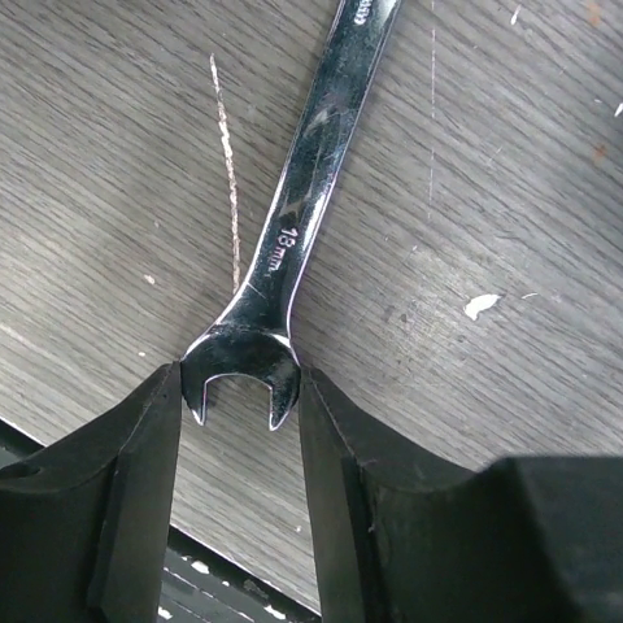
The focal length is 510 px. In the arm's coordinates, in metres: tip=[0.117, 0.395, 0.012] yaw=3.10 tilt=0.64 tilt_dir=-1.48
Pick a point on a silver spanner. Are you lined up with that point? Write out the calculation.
Silver spanner: at (247, 343)
Where the gripper would land, going straight down: (239, 378)
Error right in the image ≈ 0.002 m
Error up in the image ≈ 0.012 m
Image right, in the arm's axes = (cos(yaw), sin(yaw)) = (cos(3.10), sin(3.10)) = (-0.999, 0.042)
Image up, in the arm's axes = (-sin(yaw), cos(yaw)) = (-0.042, -0.999)
Move = error right * image right + error up * image up = 0.002 * (-0.999, 0.042) + 0.012 * (-0.042, -0.999) = (-0.003, -0.012) m
Target = tip + move = (0.117, 0.395) + (-0.003, -0.012) = (0.114, 0.383) m
Distance to move = sqrt((-0.003)^2 + (-0.012)^2) = 0.012 m
Lined up (within 0.02 m)? 0.012 < 0.02, so yes
